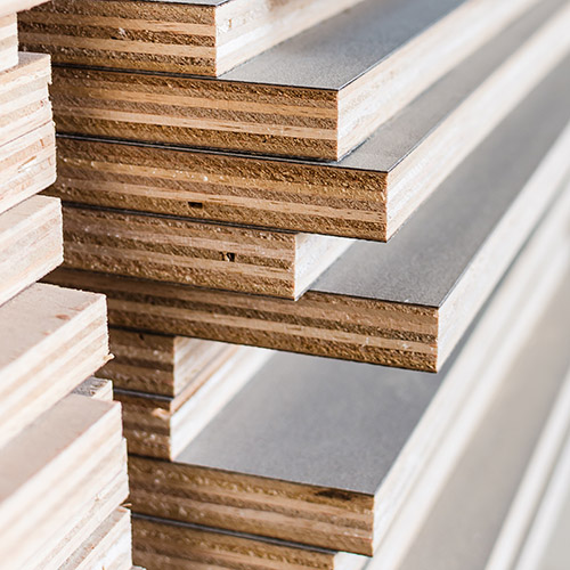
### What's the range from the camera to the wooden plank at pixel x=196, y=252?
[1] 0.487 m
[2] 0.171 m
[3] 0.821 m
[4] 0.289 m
1

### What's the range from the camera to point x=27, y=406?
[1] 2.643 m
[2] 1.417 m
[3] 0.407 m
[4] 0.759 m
3

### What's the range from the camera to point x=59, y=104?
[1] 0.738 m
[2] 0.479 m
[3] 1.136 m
2

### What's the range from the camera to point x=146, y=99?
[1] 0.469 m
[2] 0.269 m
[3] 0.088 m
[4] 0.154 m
1

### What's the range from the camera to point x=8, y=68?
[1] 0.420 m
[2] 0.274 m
1

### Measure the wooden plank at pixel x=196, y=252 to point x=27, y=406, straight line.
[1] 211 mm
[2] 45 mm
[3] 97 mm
3

